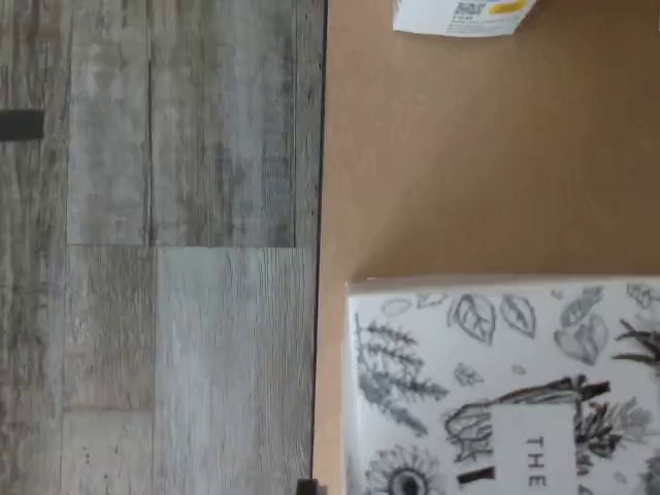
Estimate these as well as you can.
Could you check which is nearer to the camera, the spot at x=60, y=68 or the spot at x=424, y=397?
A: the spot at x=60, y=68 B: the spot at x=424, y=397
B

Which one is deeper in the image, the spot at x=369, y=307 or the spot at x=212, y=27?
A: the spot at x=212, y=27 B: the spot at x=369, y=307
A

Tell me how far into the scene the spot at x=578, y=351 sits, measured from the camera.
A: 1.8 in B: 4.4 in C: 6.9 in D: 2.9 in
B

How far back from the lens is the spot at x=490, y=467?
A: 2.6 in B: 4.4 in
B

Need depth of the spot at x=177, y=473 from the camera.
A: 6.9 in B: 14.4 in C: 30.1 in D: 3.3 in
B

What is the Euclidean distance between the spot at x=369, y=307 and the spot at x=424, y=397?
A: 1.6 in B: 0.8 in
B

